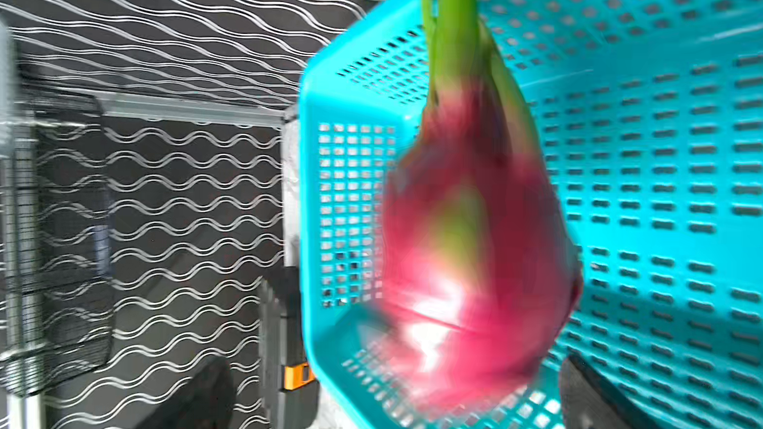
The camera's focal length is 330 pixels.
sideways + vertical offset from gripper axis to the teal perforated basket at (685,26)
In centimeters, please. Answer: Move the gripper 13.7 cm to the right and 8.4 cm up.
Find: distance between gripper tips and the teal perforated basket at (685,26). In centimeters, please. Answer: 19.7 cm, roughly.
